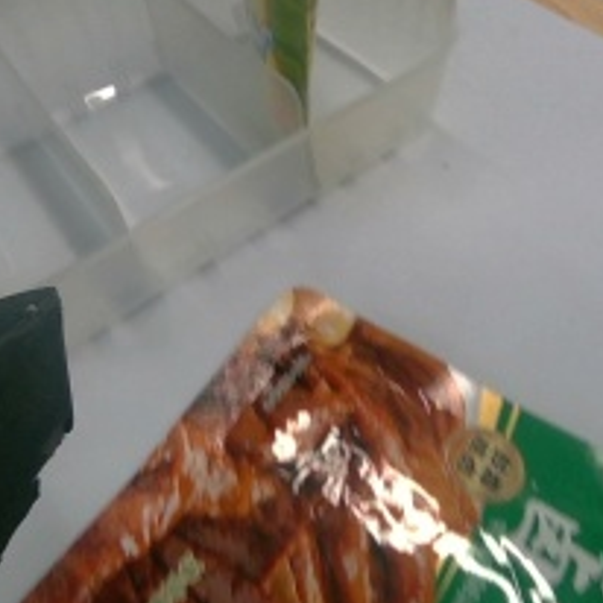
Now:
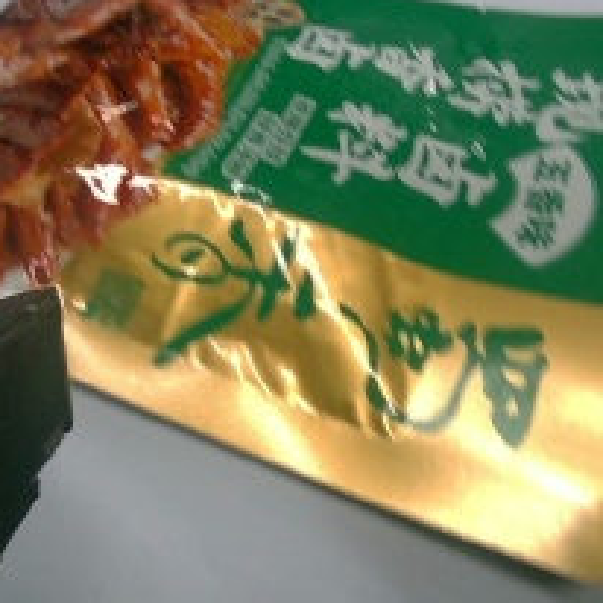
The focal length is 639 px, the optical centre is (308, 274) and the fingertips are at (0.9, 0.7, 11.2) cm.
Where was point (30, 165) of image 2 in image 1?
out of view
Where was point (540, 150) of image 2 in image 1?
out of view
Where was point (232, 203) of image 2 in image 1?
out of view
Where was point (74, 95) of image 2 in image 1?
[278, 555]
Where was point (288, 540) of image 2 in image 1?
out of view
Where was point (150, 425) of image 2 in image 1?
out of view
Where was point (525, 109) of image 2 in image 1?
out of view
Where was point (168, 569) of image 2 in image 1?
out of view
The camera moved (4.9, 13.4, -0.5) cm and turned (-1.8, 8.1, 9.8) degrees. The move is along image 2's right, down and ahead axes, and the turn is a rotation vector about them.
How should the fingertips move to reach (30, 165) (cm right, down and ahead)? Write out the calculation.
In image 1: out of view, so can't triangulate
Depth by eye: about 17.8 cm
Right of the camera = (x - centre x) * depth / focal length = (30 - 308) * 17.8 / 639 = -7.7 cm
Down from the camera = (y - centre y) * depth / focal length = (165 - 274) * 17.8 / 639 = -3.0 cm
From the fingertips = (right, down, depth) - fingertips = (-7.7, -3.0, 17.8) - (0.9, 0.7, 11.2) = (-8.6, -3.7, 6.6) cm
Between the fingers? no
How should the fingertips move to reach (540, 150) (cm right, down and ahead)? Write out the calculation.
In image 1: out of view, so can't triangulate
Depth by eye: about 17.4 cm
Right of the camera = (x - centre x) * depth / focal length = (540 - 308) * 17.4 / 639 = 6.3 cm
Down from the camera = (y - centre y) * depth / focal length = (150 - 274) * 17.4 / 639 = -3.4 cm
From the fingertips = (right, down, depth) - fingertips = (6.3, -3.4, 17.4) - (0.9, 0.7, 11.2) = (5.4, -4.1, 6.2) cm
Between the fingers? no
